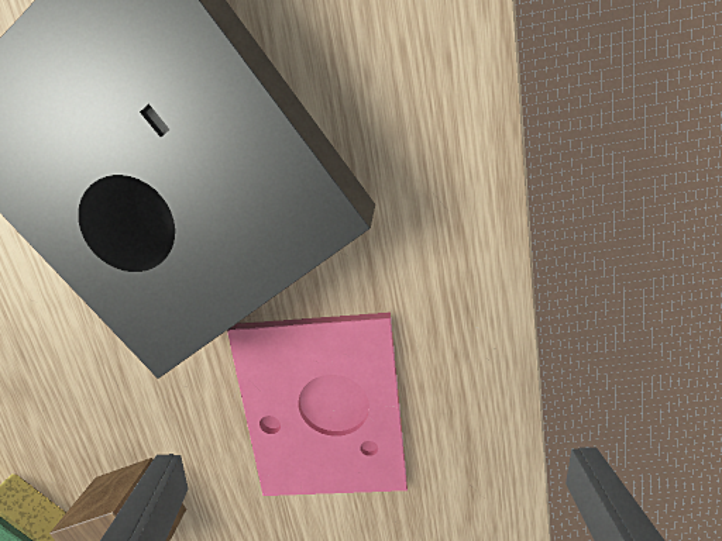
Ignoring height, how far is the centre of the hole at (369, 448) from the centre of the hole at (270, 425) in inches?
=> 2.9
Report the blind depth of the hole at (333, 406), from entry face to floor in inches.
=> 0.2
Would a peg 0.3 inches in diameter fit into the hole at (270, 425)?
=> yep
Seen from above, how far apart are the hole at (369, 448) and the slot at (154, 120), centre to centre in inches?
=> 9.6
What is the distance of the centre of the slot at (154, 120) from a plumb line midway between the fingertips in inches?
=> 5.6
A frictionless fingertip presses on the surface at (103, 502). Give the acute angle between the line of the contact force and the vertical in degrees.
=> 90
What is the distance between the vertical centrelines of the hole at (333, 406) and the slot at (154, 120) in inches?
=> 8.0
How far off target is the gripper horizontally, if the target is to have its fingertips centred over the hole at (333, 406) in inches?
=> 4.1
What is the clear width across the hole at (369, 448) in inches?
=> 0.5
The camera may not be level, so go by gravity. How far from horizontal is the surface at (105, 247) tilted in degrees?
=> 90
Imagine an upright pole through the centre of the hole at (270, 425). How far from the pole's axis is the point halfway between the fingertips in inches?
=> 5.5
